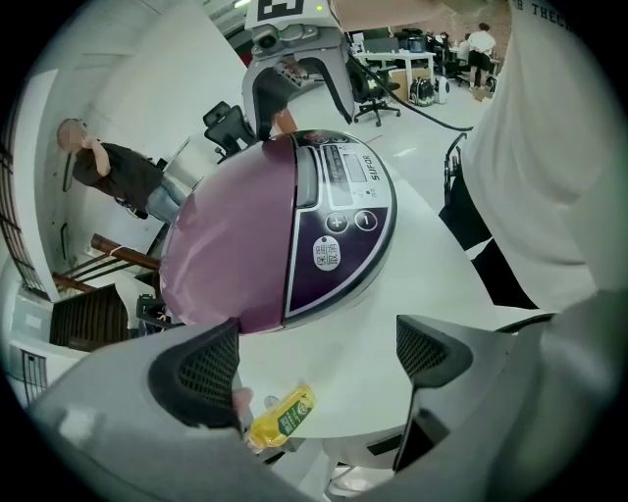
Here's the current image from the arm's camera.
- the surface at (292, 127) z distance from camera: 2.11 m
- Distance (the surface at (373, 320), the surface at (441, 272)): 0.16 m
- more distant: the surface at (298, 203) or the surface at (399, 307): the surface at (399, 307)
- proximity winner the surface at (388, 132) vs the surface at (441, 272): the surface at (441, 272)
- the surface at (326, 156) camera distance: 0.13 m
